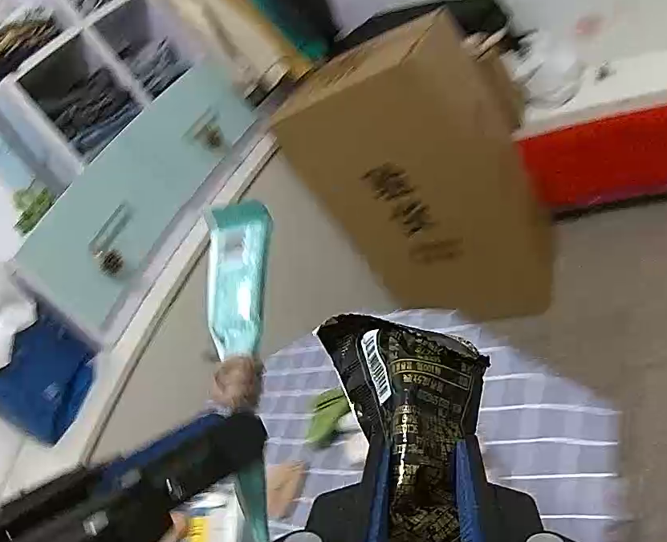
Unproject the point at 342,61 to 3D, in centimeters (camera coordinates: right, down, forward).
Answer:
(0.5, -55.9, 124.4)

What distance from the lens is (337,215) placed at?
135.5cm

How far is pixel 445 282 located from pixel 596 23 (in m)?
0.991

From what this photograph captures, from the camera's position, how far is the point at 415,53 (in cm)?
95.8

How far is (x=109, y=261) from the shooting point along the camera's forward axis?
96.8 cm

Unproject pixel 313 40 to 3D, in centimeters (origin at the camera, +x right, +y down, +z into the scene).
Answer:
(-7.9, -65.2, 130.2)

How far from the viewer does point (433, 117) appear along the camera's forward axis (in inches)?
40.34

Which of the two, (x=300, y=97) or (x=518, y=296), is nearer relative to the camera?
(x=300, y=97)

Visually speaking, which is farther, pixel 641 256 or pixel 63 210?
pixel 641 256

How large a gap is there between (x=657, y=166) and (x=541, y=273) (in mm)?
490

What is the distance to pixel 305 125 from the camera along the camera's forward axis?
114.6 centimetres

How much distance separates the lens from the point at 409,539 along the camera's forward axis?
0.342 ft

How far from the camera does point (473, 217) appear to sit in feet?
3.952

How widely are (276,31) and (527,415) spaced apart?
3.993ft

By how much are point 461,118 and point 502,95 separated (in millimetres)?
356

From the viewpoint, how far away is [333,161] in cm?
120.8

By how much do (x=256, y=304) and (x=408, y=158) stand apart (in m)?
1.008

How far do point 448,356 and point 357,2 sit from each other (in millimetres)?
1666

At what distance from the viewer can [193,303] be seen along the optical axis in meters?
1.016

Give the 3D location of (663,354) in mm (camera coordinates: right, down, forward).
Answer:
(798, 190, 1003)

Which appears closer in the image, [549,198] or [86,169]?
[86,169]

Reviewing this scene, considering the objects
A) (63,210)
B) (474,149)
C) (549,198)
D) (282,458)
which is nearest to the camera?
(282,458)

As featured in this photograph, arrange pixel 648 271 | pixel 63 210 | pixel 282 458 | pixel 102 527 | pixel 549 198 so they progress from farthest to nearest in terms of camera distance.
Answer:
pixel 549 198 → pixel 648 271 → pixel 63 210 → pixel 282 458 → pixel 102 527
